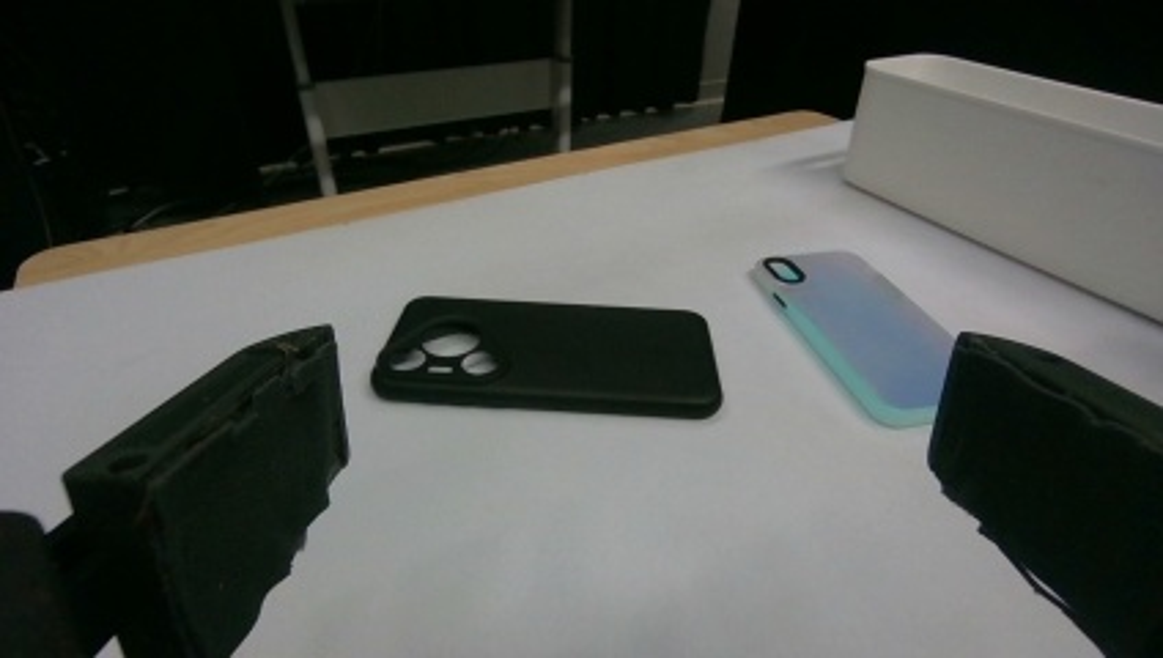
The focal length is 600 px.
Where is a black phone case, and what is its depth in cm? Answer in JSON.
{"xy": [549, 360], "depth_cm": 28.8}
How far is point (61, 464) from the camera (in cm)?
23.8
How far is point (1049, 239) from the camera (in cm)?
38.3
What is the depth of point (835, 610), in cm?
20.2
